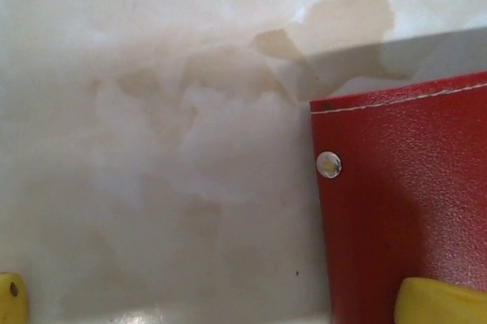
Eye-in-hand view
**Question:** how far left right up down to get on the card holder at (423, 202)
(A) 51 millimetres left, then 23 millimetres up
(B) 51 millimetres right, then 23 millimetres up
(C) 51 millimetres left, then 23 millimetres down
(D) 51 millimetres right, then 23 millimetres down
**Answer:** B

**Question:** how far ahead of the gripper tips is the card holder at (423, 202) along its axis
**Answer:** 7 millimetres

